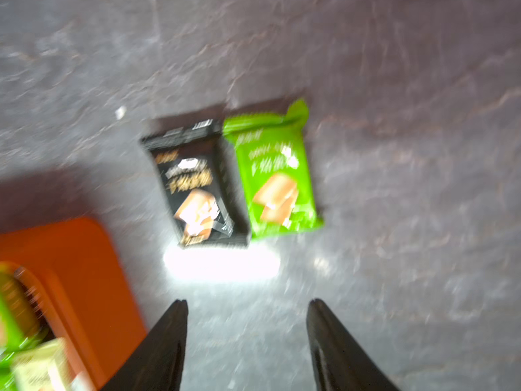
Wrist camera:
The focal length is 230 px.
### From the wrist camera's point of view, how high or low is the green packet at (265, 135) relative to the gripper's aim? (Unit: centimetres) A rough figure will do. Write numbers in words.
five centimetres up

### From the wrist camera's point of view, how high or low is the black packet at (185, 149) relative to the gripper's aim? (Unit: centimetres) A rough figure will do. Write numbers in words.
four centimetres up

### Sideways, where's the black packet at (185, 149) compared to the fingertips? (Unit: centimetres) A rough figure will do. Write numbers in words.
four centimetres to the left

